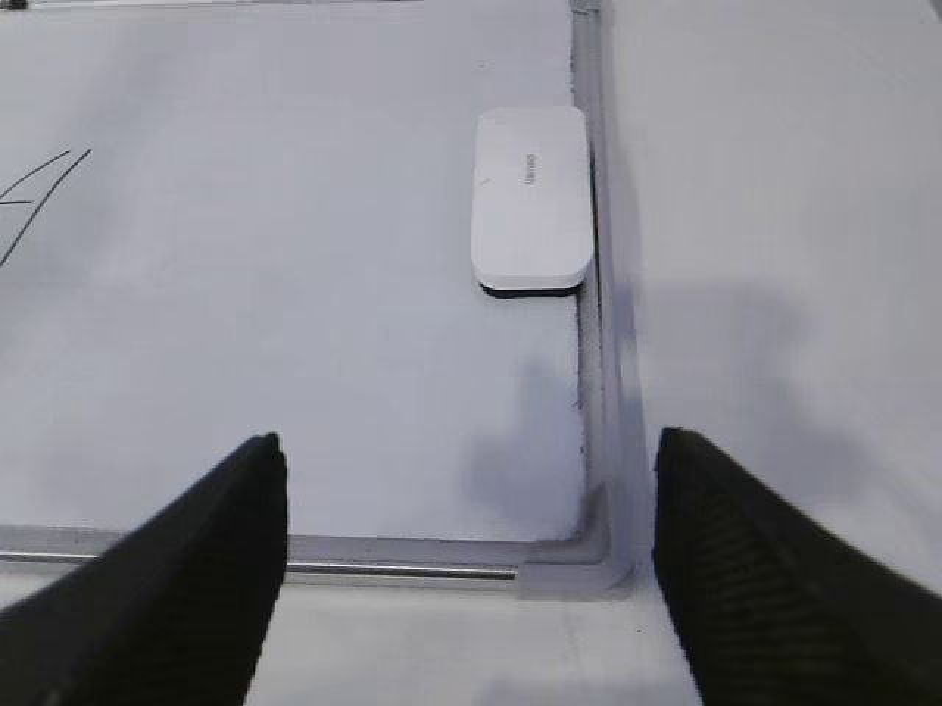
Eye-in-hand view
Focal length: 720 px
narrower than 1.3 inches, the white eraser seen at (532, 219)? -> No.
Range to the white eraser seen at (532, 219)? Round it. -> 36 centimeters.
